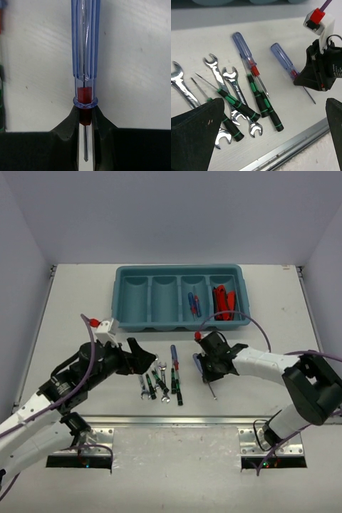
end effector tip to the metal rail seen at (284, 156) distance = 27.0cm
